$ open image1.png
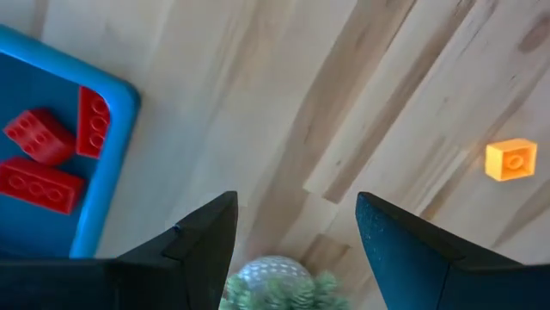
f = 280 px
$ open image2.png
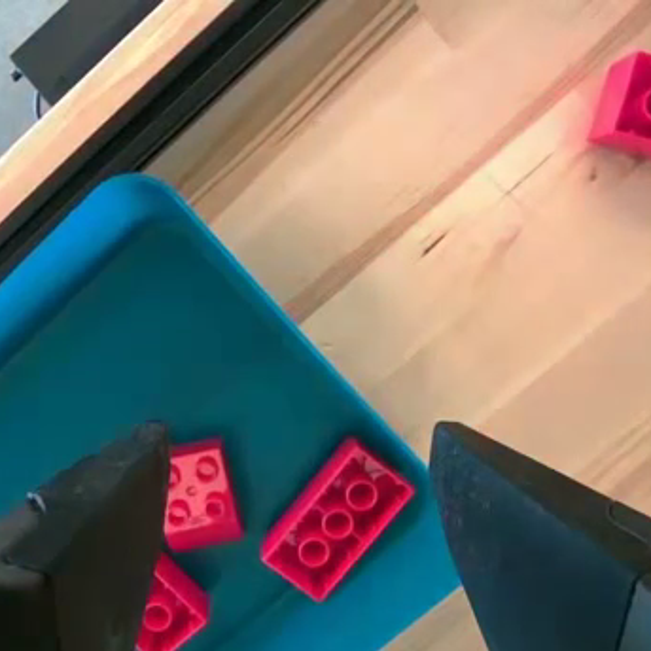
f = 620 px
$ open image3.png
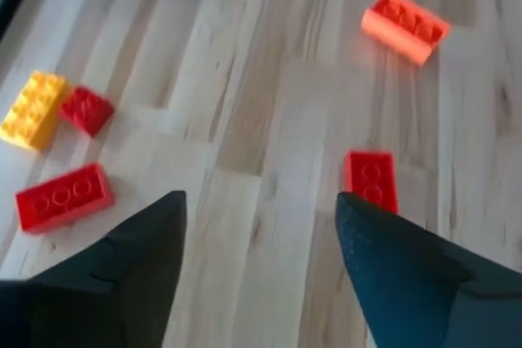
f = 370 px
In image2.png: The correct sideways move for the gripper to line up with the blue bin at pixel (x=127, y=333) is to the left.
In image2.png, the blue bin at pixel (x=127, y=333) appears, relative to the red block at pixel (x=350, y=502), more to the left.
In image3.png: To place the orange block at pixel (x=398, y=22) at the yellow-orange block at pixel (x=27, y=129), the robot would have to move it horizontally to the left in the image.
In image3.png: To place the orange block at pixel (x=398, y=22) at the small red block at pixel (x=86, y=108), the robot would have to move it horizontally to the left in the image.
